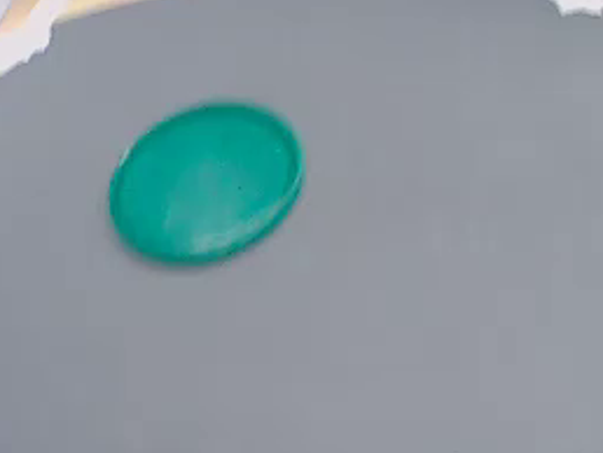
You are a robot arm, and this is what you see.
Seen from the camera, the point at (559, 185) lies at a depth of 26 cm.
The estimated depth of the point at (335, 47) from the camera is 32 cm.
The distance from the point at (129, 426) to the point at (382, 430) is 9 cm.
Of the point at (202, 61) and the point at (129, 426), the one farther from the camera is the point at (202, 61).
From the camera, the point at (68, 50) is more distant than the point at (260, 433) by 15 cm.
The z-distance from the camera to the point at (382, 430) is 21 cm.
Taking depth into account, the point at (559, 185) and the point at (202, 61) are 19 cm apart.
